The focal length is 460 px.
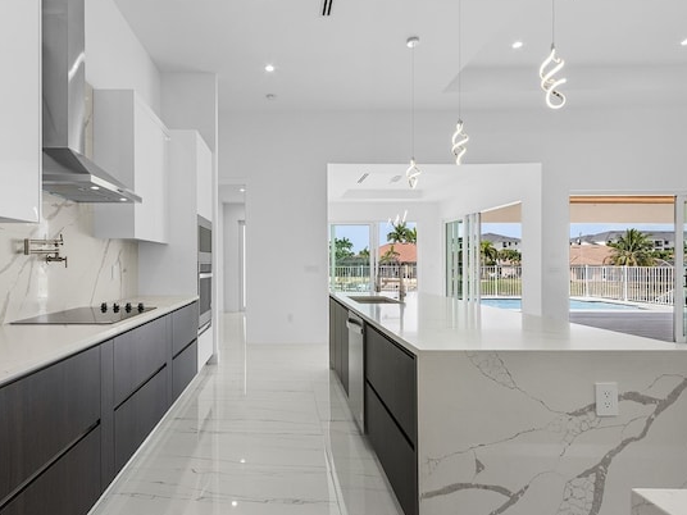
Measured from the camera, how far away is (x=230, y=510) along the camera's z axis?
206 cm

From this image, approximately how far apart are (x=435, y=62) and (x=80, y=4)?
3610mm

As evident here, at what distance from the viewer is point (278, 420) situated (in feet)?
10.7

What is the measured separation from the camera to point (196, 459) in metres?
2.58

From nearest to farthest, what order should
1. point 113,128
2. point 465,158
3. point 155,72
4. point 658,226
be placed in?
point 113,128 → point 155,72 → point 465,158 → point 658,226

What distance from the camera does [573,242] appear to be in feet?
39.5

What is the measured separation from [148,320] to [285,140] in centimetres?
443

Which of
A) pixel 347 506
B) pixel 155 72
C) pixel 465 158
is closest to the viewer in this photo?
pixel 347 506

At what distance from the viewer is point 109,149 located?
3327 mm

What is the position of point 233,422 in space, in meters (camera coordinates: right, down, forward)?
(-0.78, 1.17, 3.20)

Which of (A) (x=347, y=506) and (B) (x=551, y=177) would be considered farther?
(B) (x=551, y=177)

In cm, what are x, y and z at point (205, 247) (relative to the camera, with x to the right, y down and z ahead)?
(-145, -10, 472)

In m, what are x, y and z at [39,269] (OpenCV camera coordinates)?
(-1.78, 0.07, 2.59)

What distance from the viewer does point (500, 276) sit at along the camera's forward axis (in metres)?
11.1

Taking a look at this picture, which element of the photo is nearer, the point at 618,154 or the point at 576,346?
the point at 576,346

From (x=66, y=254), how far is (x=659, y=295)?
43.3ft

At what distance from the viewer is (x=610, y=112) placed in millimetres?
6647

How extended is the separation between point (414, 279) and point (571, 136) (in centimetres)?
633

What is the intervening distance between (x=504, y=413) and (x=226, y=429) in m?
2.03

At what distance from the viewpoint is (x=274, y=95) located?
19.2ft

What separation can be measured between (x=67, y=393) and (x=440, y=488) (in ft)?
4.54

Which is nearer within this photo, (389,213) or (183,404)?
(183,404)

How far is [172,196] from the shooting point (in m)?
4.30
